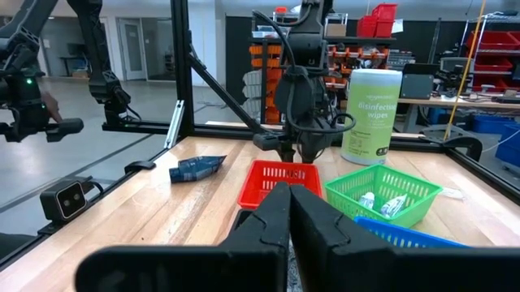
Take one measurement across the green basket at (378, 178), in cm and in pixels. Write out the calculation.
True size ≈ 16.0 cm
Opposite edges: (325, 185), (431, 202)
Size in the image = √((431 − 325)² + (202 − 185)²) = 107 px
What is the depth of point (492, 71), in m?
3.398
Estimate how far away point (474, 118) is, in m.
3.465
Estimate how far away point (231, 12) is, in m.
4.448
